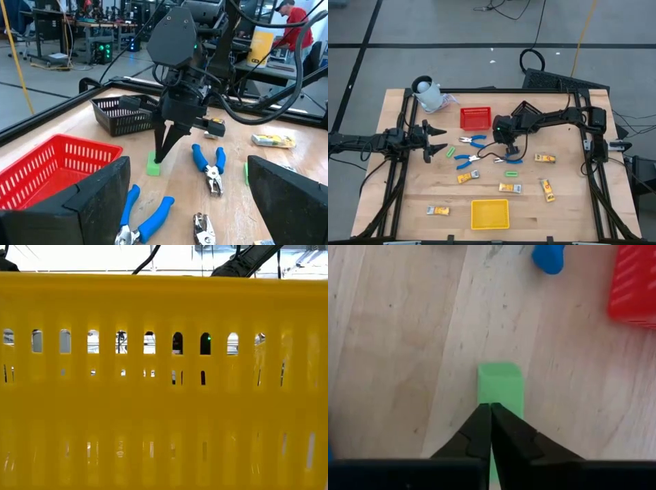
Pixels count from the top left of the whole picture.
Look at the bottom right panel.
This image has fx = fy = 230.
how far is the green block at column 501, row 384 away from the gripper tips
Answer:
Approx. 0.018 meters
